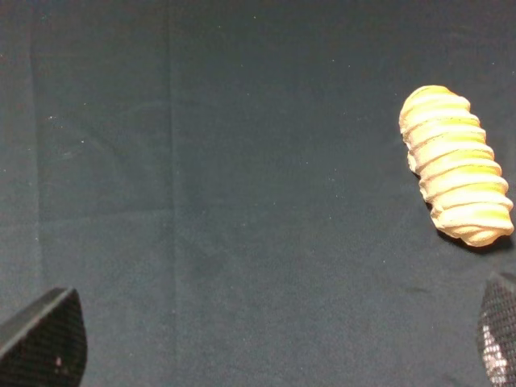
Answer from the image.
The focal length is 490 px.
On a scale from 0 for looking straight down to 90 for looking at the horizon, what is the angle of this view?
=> 31 deg
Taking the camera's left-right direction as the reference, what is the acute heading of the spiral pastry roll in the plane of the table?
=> 82 deg
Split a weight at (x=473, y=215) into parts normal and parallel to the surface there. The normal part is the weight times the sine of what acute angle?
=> 73 deg
